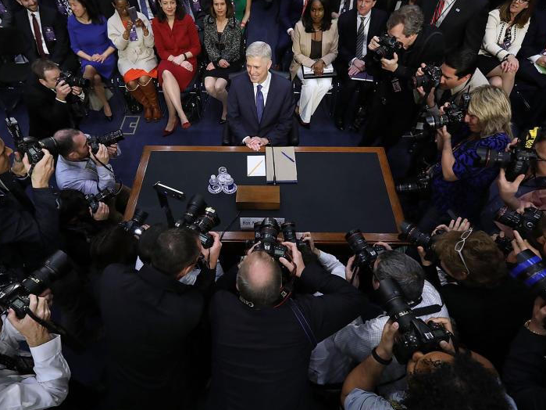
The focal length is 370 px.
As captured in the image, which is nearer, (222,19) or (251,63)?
(251,63)

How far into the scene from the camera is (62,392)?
1691 mm

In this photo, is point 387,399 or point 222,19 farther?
point 222,19

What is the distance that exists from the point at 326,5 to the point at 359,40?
600 mm

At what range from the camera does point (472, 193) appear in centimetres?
292

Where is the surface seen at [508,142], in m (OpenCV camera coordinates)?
(1.63, -0.44, 2.70)

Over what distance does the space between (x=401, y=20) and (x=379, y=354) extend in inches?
114

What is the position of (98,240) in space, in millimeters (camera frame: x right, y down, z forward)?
(-1046, 213, 2186)

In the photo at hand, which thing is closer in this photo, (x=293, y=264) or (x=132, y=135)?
(x=293, y=264)

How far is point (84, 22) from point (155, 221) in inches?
124

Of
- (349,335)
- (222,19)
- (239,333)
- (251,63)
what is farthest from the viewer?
(222,19)

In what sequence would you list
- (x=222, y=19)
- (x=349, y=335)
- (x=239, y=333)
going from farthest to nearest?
(x=222, y=19)
(x=349, y=335)
(x=239, y=333)

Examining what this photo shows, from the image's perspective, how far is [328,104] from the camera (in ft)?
16.7

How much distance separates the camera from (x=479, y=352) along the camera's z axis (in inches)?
81.2

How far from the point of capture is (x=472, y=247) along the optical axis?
186 centimetres

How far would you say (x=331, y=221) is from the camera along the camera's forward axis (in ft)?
9.18

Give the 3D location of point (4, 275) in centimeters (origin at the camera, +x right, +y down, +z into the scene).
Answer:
(-165, 43, 222)

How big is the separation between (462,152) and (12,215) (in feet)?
9.81

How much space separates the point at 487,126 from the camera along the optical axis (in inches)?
107

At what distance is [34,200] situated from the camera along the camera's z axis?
2.19 m

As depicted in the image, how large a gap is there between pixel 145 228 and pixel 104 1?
3.84 meters

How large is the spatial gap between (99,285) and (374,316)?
145 cm

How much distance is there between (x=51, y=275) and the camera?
5.94ft
